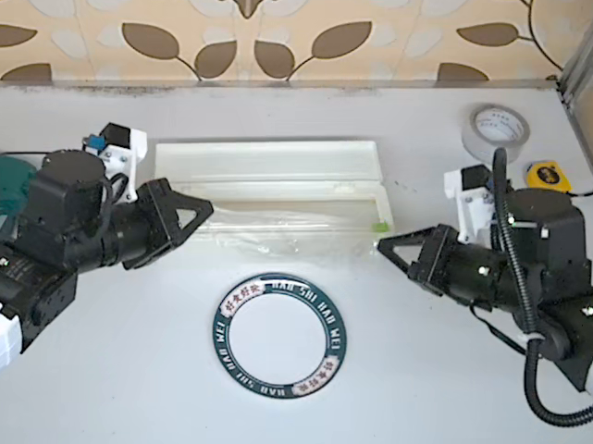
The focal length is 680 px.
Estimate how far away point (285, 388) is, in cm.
86.8
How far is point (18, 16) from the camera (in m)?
1.141
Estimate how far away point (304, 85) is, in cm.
125.3
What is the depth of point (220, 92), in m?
1.239
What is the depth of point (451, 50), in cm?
120.7
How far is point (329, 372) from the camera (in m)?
0.884
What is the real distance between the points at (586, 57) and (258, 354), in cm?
79.1
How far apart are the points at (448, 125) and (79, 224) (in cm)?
78.7
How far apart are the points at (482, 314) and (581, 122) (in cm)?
71.2
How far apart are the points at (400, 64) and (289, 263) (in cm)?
57.5
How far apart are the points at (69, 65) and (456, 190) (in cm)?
74.6
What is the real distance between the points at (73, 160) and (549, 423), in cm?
44.4
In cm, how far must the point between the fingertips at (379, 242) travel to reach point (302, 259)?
9.3
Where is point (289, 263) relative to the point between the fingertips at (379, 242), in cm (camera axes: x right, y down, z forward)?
-10.4, 2.6, 1.5
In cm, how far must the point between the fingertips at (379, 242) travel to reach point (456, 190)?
11.0
